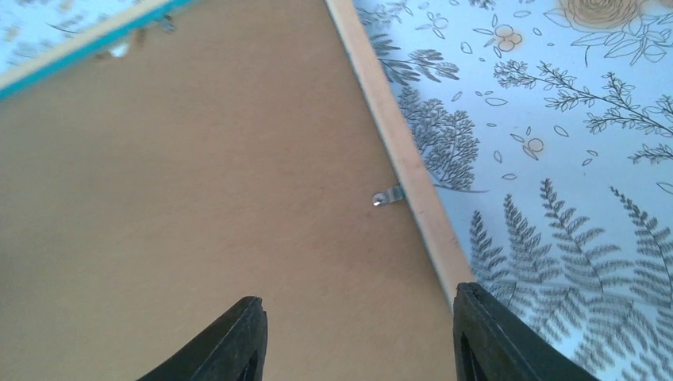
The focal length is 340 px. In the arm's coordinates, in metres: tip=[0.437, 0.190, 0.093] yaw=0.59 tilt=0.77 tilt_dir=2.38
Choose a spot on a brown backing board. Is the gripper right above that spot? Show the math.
Brown backing board: pixel (194, 162)
Spot straight below the gripper: (379, 308)
Gap right in the image ~ -0.112 m
Gap up in the image ~ 0.087 m
Image right, in the arm's axes = (cos(yaw), sin(yaw)) = (cos(0.59), sin(0.59)) = (0.831, 0.556)
Image up, in the arm's axes = (-sin(yaw), cos(yaw)) = (-0.556, 0.831)
Move = gap right * image right + gap up * image up = -0.112 * (0.831, 0.556) + 0.087 * (-0.556, 0.831) = (-0.141, 0.010) m
New position = tip + move = (0.437, 0.190) + (-0.141, 0.010) = (0.296, 0.200) m
Distance to move = sqrt((-0.141)**2 + 0.010**2) = 0.141 m
Lined up (within 0.02 m)? 0.141 >= 0.02, so no
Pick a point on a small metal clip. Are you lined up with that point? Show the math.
Small metal clip: pixel (391, 194)
Spot straight below the gripper: (379, 308)
Gap right in the image ~ 0.009 m
Gap up in the image ~ 0.057 m
Image right, in the arm's axes = (cos(yaw), sin(yaw)) = (cos(0.59), sin(0.59)) = (0.831, 0.556)
Image up, in the arm's axes = (-sin(yaw), cos(yaw)) = (-0.556, 0.831)
Move = gap right * image right + gap up * image up = 0.009 * (0.831, 0.556) + 0.057 * (-0.556, 0.831) = (-0.024, 0.052) m
New position = tip + move = (0.437, 0.190) + (-0.024, 0.052) = (0.413, 0.242) m
Distance to move = sqrt((-0.024)**2 + 0.052**2) = 0.057 m
Lined up (within 0.02 m)? 0.057 >= 0.02, so no
